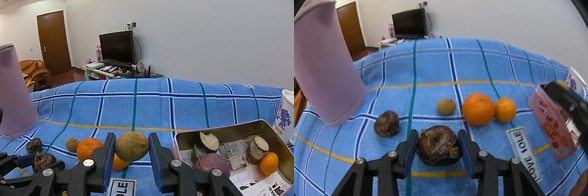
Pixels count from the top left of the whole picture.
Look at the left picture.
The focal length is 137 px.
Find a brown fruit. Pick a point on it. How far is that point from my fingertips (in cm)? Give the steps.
Where the fingertips would meet: pixel (132, 139), depth ≈ 12.9 cm
Brown fruit: pixel (132, 146), depth ≈ 10.5 cm
Forward = object depth - fingertip depth = 10.5 - 12.9 = -2.4 cm
Right of the fingertips ≈ 0.0 cm
Down from the fingertips ≈ -0.1 cm
Distance = √(forward² + right² + down²) = √((-2.4)² + 0.0² + (-0.1)²) = 2.4 cm
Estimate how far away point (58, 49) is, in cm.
368.6
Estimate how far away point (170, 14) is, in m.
1.17
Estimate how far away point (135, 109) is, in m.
0.29
